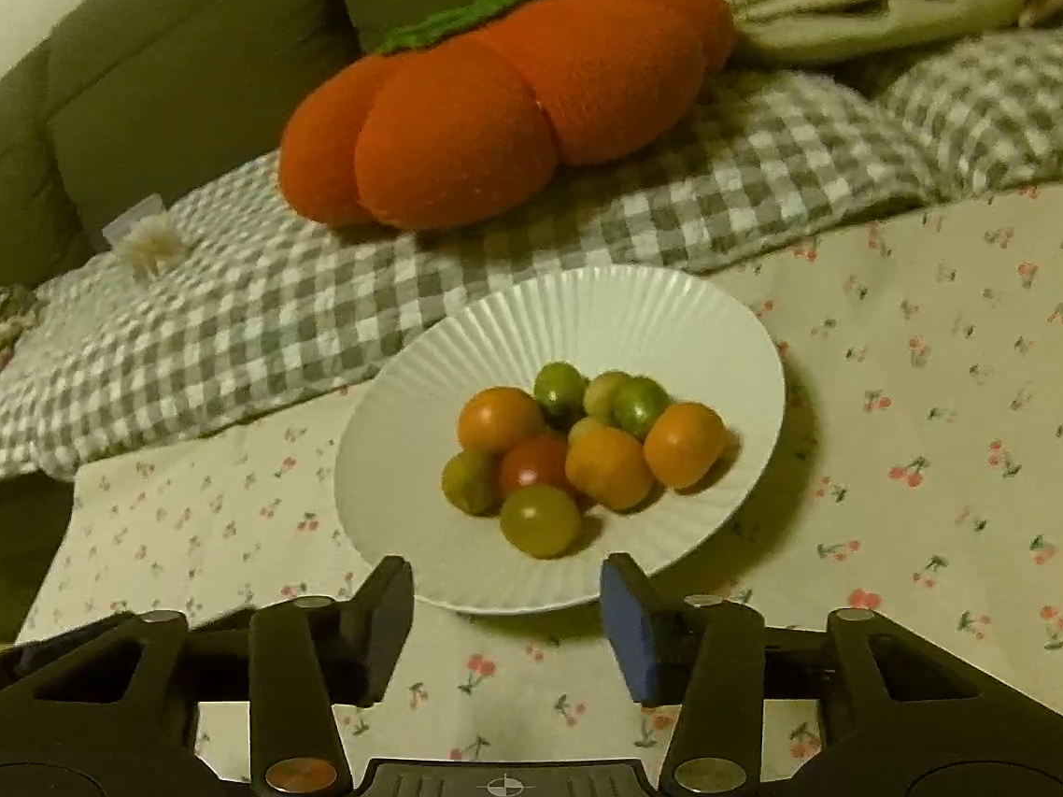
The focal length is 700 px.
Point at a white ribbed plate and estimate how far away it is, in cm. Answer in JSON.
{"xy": [670, 325], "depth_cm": 33.3}
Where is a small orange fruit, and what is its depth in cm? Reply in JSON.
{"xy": [685, 443], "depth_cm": 25.1}
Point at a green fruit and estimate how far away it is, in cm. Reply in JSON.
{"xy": [467, 481], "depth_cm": 30.1}
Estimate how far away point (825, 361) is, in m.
0.313
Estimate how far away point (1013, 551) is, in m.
0.203
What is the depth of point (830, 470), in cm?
26.7
